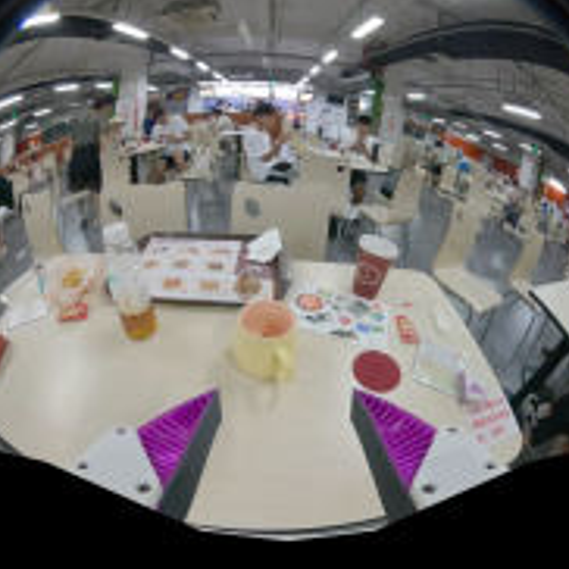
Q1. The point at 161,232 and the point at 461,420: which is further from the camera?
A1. point at 161,232

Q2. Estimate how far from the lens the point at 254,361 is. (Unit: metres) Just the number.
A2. 0.384

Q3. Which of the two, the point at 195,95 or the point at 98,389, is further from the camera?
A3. point at 195,95

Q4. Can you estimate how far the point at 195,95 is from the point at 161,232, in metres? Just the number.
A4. 7.438

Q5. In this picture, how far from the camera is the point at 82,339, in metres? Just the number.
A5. 0.410

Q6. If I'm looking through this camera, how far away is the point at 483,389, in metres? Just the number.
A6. 0.374

